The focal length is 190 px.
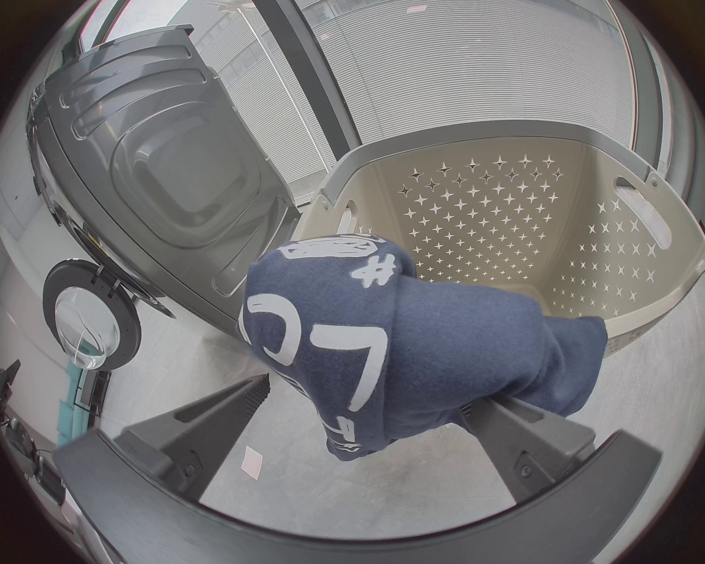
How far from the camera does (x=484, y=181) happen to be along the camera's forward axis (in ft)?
0.712

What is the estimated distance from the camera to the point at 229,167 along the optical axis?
1.026 feet

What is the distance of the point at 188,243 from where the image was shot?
0.812 feet

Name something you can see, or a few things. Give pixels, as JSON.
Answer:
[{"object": "navy shirt", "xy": [449, 333]}]

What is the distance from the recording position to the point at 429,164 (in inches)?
8.67

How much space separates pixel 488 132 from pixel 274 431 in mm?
683

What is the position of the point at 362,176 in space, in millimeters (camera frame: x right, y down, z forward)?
(12, -136, 228)

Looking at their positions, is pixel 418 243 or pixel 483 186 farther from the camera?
pixel 418 243

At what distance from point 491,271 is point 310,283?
1.361 feet

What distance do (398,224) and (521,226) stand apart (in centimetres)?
21.4

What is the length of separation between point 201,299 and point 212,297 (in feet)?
0.066

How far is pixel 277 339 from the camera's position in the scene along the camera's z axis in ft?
0.214

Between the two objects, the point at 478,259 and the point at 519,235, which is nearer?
the point at 519,235

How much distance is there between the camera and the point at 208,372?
558 millimetres

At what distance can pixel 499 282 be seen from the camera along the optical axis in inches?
14.44

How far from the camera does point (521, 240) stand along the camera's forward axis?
269mm

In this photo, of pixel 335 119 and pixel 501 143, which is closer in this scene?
pixel 501 143

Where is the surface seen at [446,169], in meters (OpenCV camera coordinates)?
(0.125, -0.150, 0.220)
